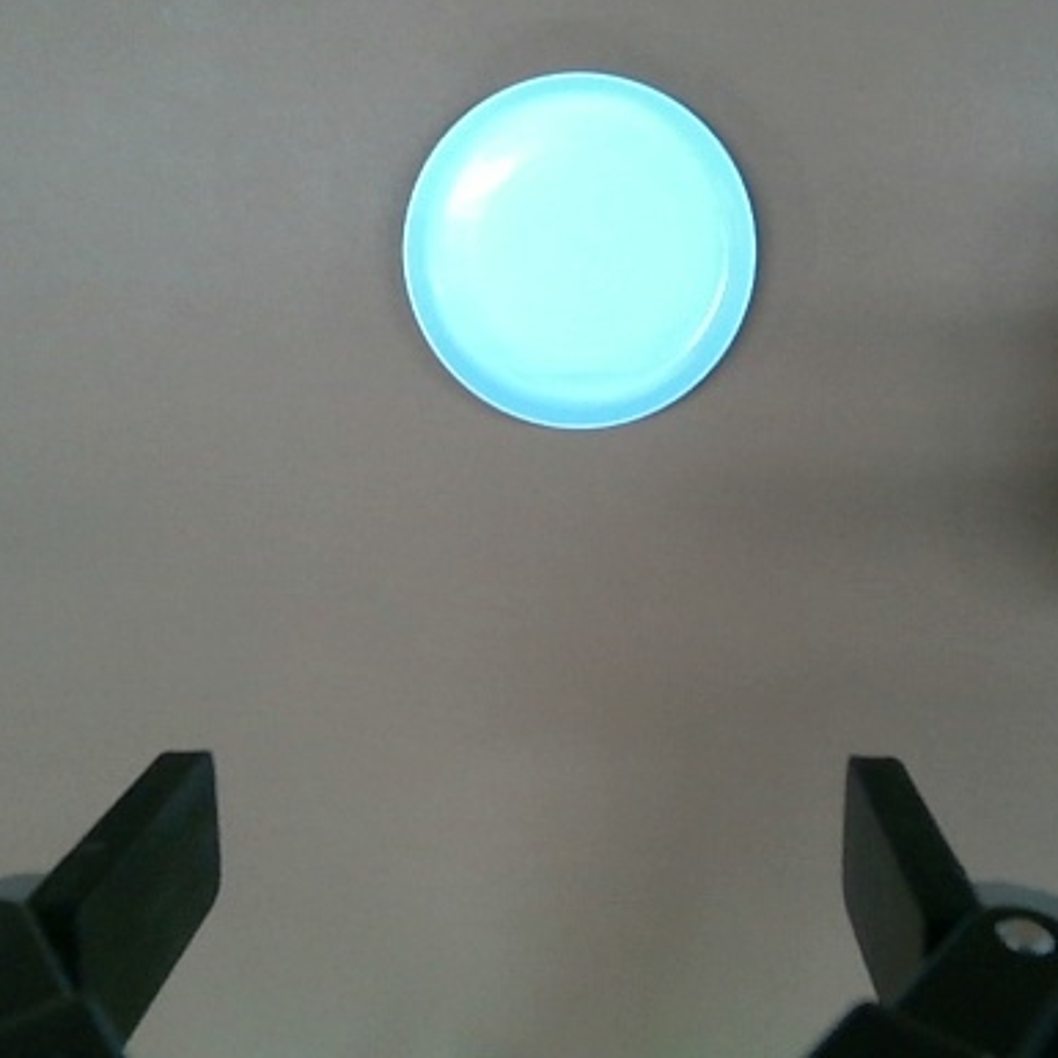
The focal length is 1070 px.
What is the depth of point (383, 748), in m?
0.63
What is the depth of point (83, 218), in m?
0.58
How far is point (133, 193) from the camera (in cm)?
57.5
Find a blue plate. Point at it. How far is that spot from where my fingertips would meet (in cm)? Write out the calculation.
Where the fingertips would meet: pixel (529, 815), depth ≈ 16.4 cm
Blue plate: pixel (578, 223), depth ≈ 56.6 cm
Ahead = object depth − fingertip depth = 56.6 − 16.4 = 40.2 cm
Right of the fingertips ≈ 0.1 cm
Down from the fingertips ≈ -16.3 cm
Distance = √(ahead² + right² + down²) = √(40.2² + 0.1² + (-16.3)²) = 43.4 cm
